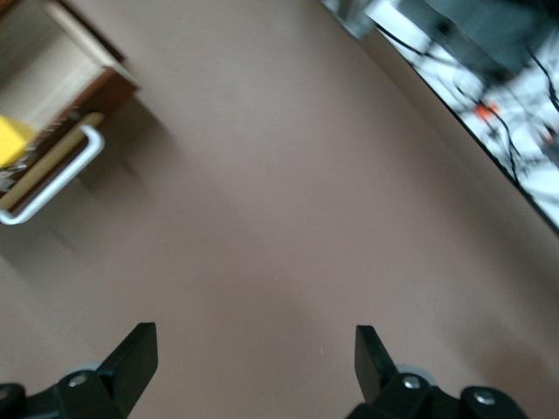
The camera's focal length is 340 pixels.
Q1. Where do I need to move, side to side and up and down, to be pointing at the white handle at (96, 143)?
A: 230 millimeters left, 115 millimeters up
B: 230 millimeters left, 115 millimeters down
C: 230 millimeters right, 115 millimeters down
D: 230 millimeters right, 115 millimeters up
A1. A: 230 millimeters left, 115 millimeters up

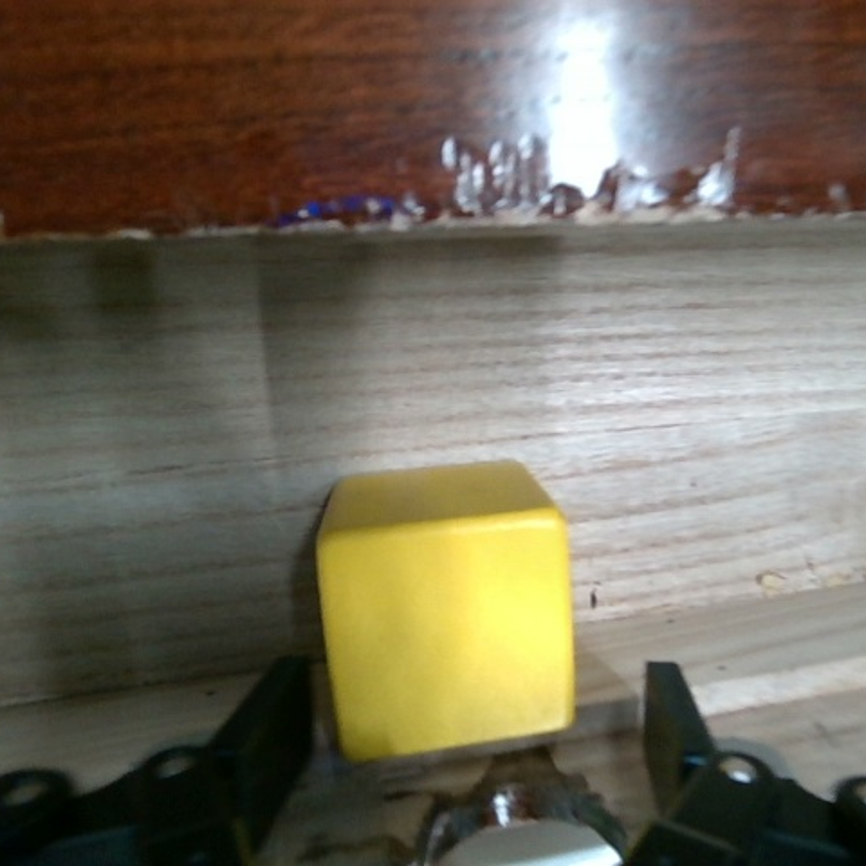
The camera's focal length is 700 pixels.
Q2. Where do I need to move, side to side and up and down, to be pointing at the yellow block at (442, 563)?
A: 7 millimeters left, 37 millimeters up
B: 7 millimeters left, 37 millimeters down
A2. A: 7 millimeters left, 37 millimeters up

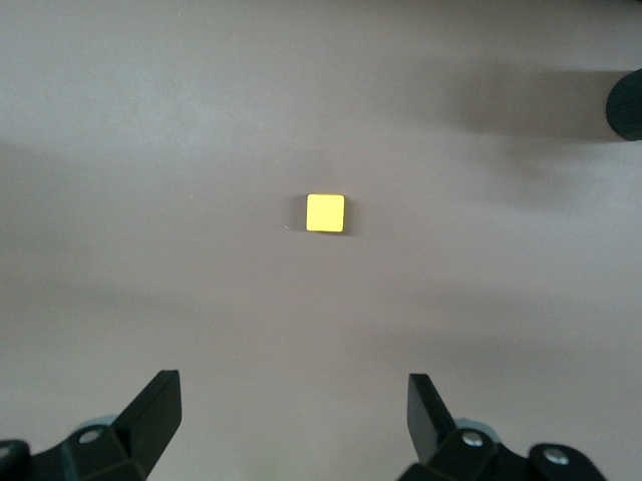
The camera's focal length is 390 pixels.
Q3. Where do I need to move, side to side and up and down, to be pointing at the yellow block at (326, 207)?
A: 18 millimeters right, 63 millimeters down
B: 18 millimeters right, 63 millimeters up
A3. B: 18 millimeters right, 63 millimeters up

